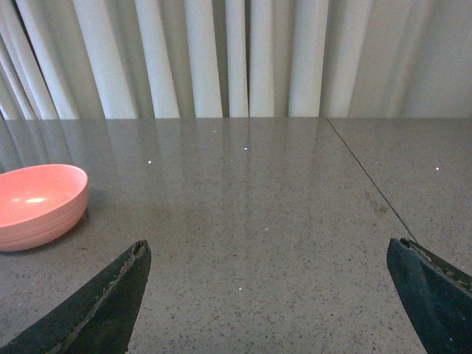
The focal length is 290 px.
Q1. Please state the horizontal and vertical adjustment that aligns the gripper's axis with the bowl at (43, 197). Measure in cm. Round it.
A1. left: 27, then down: 14

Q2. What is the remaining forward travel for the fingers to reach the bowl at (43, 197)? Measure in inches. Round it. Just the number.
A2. 10

